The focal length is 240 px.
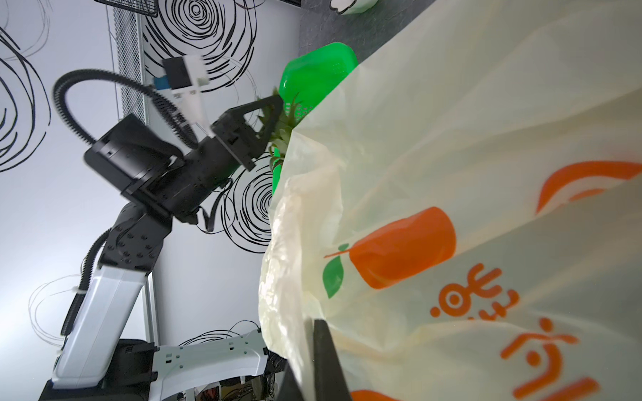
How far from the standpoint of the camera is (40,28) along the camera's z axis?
43.9cm

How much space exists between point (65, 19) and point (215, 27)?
0.285 meters

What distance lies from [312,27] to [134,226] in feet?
1.732

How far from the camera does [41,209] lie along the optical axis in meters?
0.505

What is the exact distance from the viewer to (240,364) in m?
0.452

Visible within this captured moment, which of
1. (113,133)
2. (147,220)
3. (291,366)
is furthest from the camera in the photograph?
(147,220)

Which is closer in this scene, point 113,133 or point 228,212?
point 113,133

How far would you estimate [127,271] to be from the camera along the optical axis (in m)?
0.286

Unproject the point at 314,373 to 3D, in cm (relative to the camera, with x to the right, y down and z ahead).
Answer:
(-0.2, 4.5, 6.8)

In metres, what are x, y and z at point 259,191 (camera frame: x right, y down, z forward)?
(-0.193, -0.028, 0.740)

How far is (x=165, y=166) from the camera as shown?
28.2 centimetres

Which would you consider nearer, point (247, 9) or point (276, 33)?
point (247, 9)

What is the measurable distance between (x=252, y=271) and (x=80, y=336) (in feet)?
1.704

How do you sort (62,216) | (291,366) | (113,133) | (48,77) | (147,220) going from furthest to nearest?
(62,216), (48,77), (147,220), (113,133), (291,366)

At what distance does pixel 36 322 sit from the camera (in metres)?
0.551

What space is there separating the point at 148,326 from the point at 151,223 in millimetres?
564

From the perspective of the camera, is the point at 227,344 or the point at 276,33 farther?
the point at 276,33

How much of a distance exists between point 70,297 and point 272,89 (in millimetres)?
718

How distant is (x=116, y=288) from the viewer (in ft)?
0.941

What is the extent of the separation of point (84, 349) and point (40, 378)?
55.5 centimetres

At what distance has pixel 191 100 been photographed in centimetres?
28.1

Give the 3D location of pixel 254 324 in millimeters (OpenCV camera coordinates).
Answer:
(-240, 413, 854)

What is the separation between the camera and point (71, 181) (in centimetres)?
51.7
